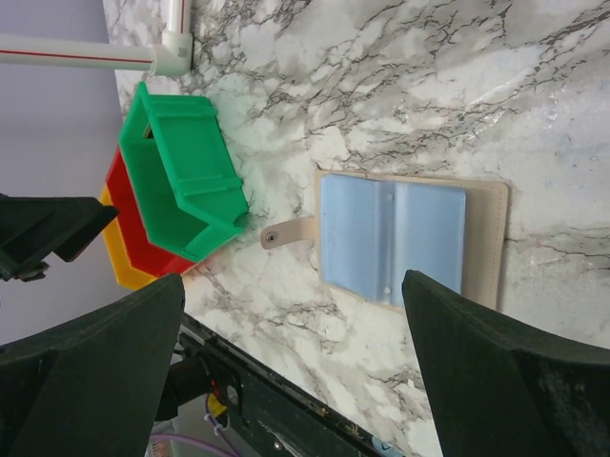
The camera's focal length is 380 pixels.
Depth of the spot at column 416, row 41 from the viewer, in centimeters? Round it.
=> The depth is 23 cm.
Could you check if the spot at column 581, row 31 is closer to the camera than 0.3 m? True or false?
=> true
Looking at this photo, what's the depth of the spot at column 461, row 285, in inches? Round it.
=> Around 9 in.
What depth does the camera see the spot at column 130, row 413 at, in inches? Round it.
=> It's 4 in away.
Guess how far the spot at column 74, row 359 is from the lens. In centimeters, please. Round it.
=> Close to 8 cm.
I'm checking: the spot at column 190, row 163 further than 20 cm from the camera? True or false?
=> true
